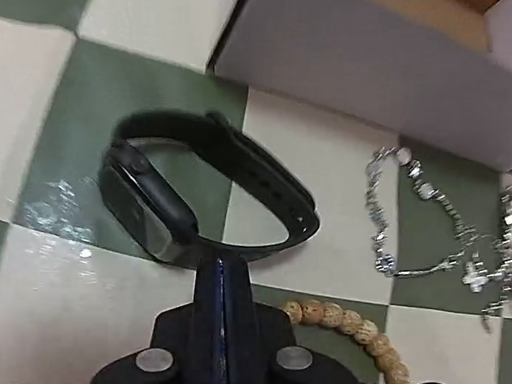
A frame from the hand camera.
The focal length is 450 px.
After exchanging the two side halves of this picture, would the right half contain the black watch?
yes

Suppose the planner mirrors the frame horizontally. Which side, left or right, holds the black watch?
right

